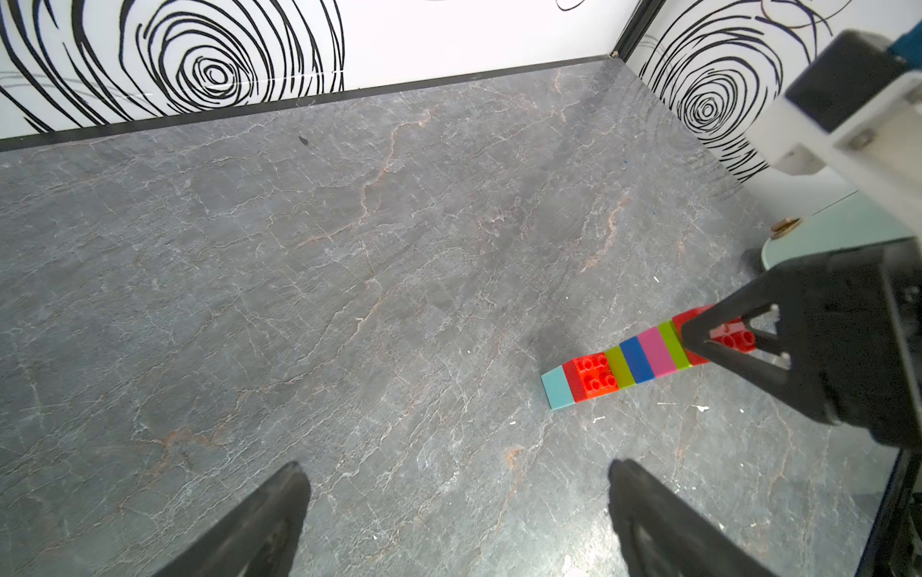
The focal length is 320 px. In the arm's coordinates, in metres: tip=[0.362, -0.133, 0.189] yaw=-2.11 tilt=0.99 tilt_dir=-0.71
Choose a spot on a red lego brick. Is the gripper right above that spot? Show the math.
Red lego brick: at (597, 379)
Spot straight below the gripper: (397, 477)
Error right in the image ≈ 0.152 m
Error up in the image ≈ 0.067 m
Image right, in the arm's axes = (cos(yaw), sin(yaw)) = (cos(-2.11), sin(-2.11)) = (-0.513, -0.858)
Image up, in the arm's axes = (-sin(yaw), cos(yaw)) = (0.858, -0.513)
Move = error right · image right + error up · image up = 0.152 · (-0.513, -0.858) + 0.067 · (0.858, -0.513) = (-0.020, -0.165) m
Target = tip + move = (0.362, -0.133) + (-0.020, -0.165) = (0.342, -0.298) m
Length of the move = √((-0.020)² + (-0.165)²) = 0.166 m
Lined up (within 0.02 m)? 0.166 ≥ 0.02, so no
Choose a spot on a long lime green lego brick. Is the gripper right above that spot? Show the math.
Long lime green lego brick: at (667, 329)
Spot straight below the gripper: (397, 477)
Error right in the image ≈ 0.167 m
Error up in the image ≈ 0.083 m
Image right, in the arm's axes = (cos(yaw), sin(yaw)) = (cos(-2.11), sin(-2.11)) = (-0.513, -0.858)
Image up, in the arm's axes = (-sin(yaw), cos(yaw)) = (0.858, -0.513)
Move = error right · image right + error up · image up = 0.167 · (-0.513, -0.858) + 0.083 · (0.858, -0.513) = (-0.014, -0.186) m
Target = tip + move = (0.362, -0.133) + (-0.014, -0.186) = (0.348, -0.319) m
Length of the move = √((-0.014)² + (-0.186)²) = 0.187 m
Lined up (within 0.02 m)? 0.187 ≥ 0.02, so no
